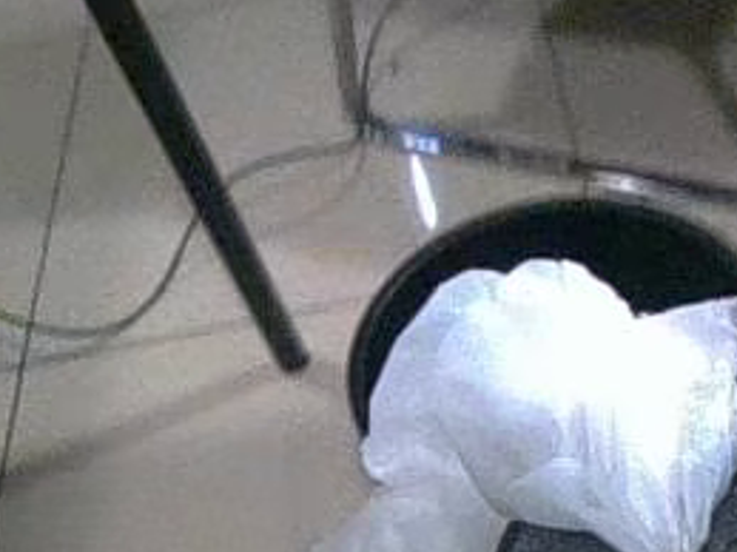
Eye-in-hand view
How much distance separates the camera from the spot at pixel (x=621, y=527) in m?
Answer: 0.081 m
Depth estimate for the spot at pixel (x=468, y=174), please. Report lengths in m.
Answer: 1.165 m
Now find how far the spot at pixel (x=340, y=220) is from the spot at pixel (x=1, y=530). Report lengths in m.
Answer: 0.413 m
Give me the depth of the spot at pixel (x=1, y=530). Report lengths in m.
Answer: 1.007 m
